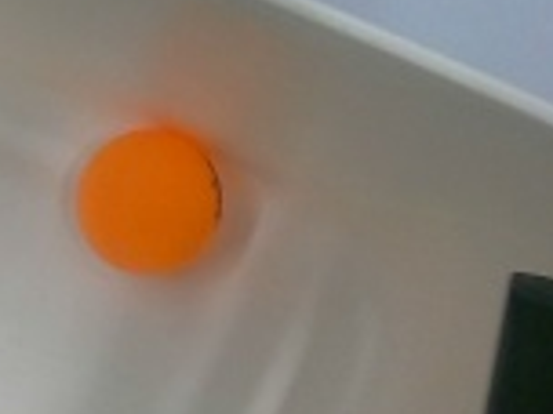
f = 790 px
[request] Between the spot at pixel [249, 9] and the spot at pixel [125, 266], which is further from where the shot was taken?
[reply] The spot at pixel [125, 266].
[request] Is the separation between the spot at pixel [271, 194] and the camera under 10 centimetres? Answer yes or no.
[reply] No.
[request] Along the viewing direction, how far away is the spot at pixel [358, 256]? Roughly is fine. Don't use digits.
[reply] Twenty-four centimetres.
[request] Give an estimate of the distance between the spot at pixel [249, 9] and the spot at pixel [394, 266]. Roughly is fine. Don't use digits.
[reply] Fifteen centimetres.
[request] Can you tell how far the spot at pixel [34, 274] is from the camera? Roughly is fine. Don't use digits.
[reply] Twenty-four centimetres.
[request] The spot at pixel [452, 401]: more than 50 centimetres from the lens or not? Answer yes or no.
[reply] No.
